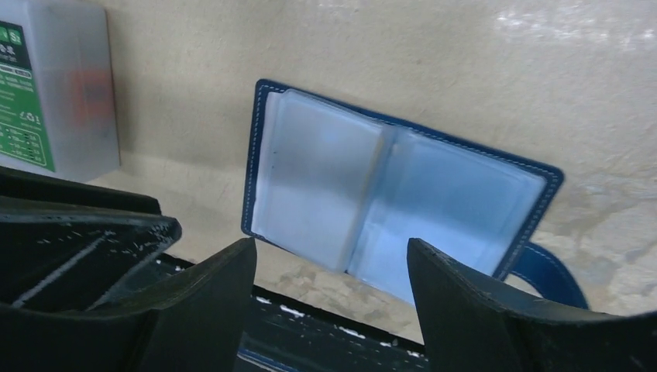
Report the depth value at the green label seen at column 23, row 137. 19.4 centimetres
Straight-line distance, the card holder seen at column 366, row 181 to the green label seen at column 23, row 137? 20.1 centimetres
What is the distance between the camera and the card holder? 17.9 centimetres
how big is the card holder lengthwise 15.9 centimetres
